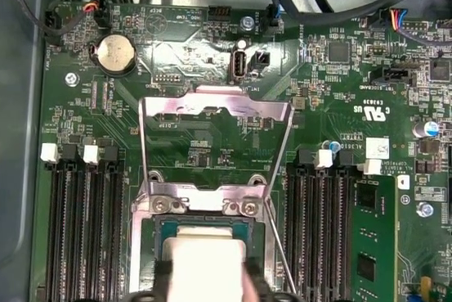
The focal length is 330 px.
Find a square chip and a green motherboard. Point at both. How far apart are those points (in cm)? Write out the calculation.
Square chip: pixel (338, 50), depth ≈ 17.9 cm
Green motherboard: pixel (364, 87), depth ≈ 17.9 cm
Difference in the image plane ≈ 2.5 cm
Depth difference = 17.9 − 17.9 = 0.0 cm
Straight-line distance = √(difference in the image plane² + depth difference²) = √(2.5² + 0.0²) = 2.5 cm
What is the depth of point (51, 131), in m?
0.173
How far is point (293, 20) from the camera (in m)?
0.180
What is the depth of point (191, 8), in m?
0.179
